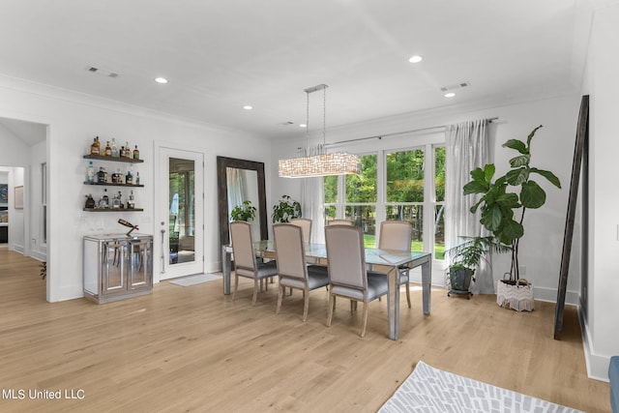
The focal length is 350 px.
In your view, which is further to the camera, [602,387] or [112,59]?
[112,59]

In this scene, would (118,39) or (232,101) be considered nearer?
(118,39)

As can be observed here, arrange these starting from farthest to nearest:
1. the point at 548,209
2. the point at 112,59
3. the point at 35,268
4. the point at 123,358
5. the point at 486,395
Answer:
1. the point at 35,268
2. the point at 548,209
3. the point at 112,59
4. the point at 123,358
5. the point at 486,395

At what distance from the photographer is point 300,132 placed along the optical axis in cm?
697

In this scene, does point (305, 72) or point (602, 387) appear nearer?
point (602, 387)

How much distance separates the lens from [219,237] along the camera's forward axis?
6.58 metres

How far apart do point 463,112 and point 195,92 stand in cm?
382

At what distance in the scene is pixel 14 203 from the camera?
9.30 m

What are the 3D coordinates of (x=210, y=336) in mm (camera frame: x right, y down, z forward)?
(-951, 1243, 3338)

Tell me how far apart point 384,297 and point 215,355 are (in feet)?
8.81

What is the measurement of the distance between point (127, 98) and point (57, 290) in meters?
2.70

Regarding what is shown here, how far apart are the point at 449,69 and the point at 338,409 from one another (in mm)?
3471

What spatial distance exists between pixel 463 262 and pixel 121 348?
415 centimetres

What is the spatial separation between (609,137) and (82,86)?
5.41 meters

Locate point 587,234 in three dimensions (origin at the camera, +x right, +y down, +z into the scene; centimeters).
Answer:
(265, 27, 332)

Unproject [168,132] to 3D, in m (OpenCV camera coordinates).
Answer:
(-2.32, -1.23, 5.74)

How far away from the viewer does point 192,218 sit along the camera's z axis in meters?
6.18

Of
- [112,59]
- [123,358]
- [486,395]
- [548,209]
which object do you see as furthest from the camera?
[548,209]

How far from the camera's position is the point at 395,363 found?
2779 millimetres

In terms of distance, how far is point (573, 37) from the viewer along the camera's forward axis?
120 inches

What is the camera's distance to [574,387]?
2416 mm

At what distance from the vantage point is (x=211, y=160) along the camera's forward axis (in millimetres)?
6422

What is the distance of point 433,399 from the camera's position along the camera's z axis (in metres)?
2.25
